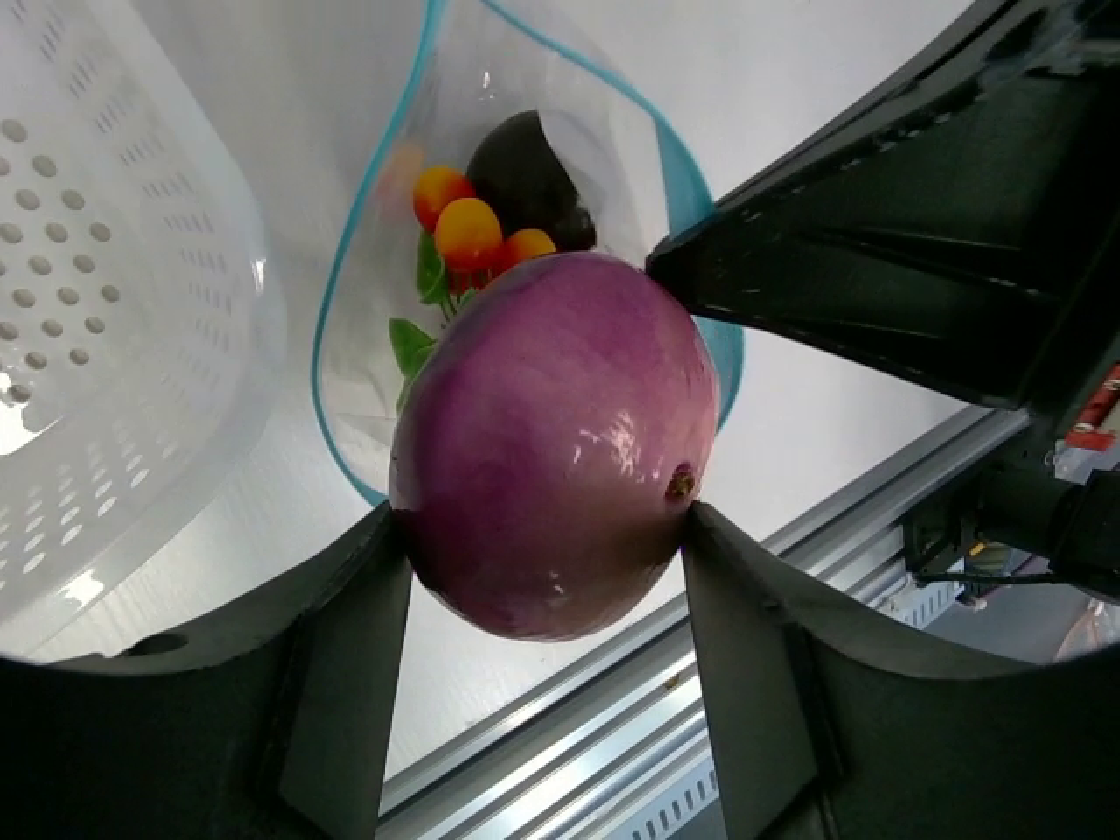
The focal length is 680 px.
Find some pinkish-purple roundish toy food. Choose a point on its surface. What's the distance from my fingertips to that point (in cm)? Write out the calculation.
Where the fingertips would meet: at (553, 515), depth ≈ 14.9 cm
Pinkish-purple roundish toy food: at (552, 438), depth ≈ 11.2 cm
Forward = object depth − fingertip depth = 11.2 − 14.9 = -3.7 cm
Right of the fingertips ≈ 0.0 cm
Down from the fingertips ≈ -1.7 cm
Straight-line distance = √(forward² + right² + down²) = √((-3.7)² + 0.0² + (-1.7)²) = 4.1 cm
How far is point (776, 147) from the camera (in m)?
0.37
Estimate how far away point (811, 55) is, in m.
0.37
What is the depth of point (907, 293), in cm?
13.5
